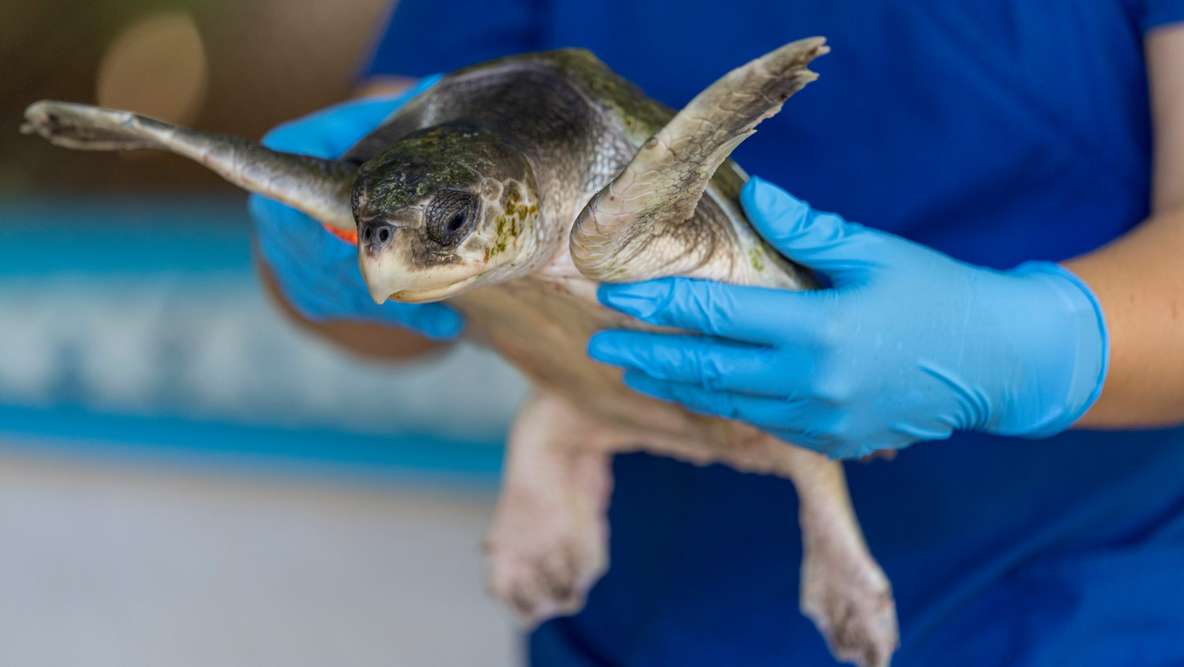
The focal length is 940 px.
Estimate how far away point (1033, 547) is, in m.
0.45
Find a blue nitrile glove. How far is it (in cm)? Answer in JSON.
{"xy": [865, 339], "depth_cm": 35.5}
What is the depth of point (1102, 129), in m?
0.44
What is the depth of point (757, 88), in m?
0.27
